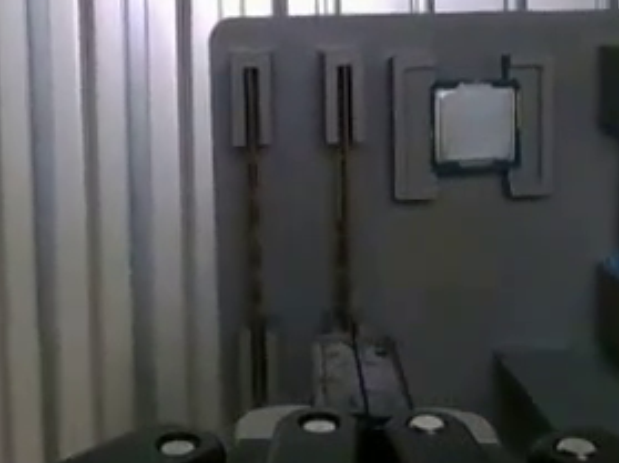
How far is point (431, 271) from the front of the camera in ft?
1.22

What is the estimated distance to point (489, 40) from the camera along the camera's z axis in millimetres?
353

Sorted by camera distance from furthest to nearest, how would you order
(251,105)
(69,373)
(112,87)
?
1. (69,373)
2. (112,87)
3. (251,105)

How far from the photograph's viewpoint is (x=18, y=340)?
0.38 meters

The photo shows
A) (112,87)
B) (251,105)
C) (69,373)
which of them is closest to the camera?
(251,105)

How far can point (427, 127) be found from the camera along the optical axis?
351 millimetres

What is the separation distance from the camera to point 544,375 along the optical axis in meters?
0.36

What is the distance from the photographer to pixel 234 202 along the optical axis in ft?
1.19

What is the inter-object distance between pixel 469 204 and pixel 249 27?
0.382ft

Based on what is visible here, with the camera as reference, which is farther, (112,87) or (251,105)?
(112,87)

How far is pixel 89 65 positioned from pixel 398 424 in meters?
0.27

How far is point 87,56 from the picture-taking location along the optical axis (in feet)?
1.16

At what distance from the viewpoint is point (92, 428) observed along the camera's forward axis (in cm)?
38.4

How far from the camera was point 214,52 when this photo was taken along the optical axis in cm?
35.0

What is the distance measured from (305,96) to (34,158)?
11.6cm

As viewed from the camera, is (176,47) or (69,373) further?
(69,373)

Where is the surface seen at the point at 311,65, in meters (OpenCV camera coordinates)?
(0.001, -0.067, 0.349)

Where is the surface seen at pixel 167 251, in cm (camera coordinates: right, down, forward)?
(-6.0, 0.8, 37.2)

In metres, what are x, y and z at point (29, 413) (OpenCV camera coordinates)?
(-0.120, 0.077, 0.384)

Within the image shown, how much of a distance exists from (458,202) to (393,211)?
0.03 metres

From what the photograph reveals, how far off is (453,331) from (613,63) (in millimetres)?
128

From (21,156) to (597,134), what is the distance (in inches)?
9.43
